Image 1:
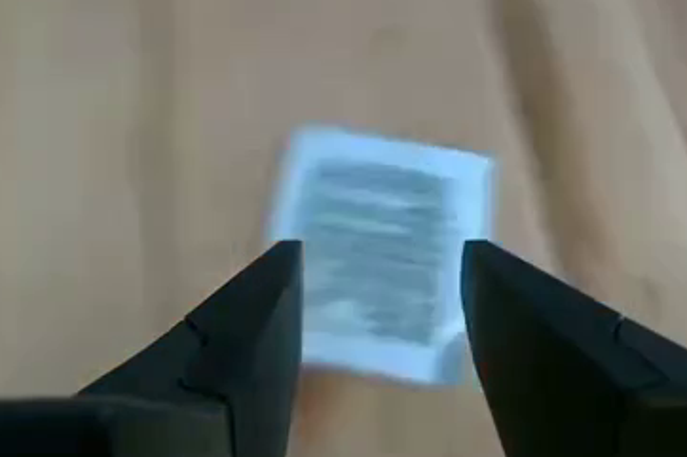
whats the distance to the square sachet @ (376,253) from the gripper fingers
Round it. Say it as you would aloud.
Four centimetres
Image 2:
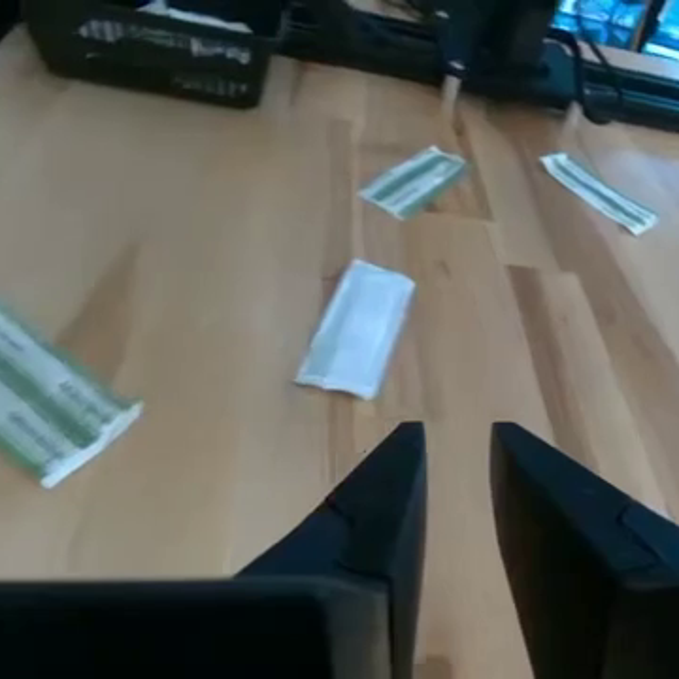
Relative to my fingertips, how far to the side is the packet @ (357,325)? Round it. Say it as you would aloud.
Left: four centimetres
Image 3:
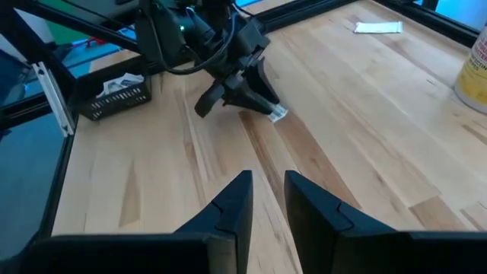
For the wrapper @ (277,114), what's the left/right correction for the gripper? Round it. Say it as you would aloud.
Right: four centimetres
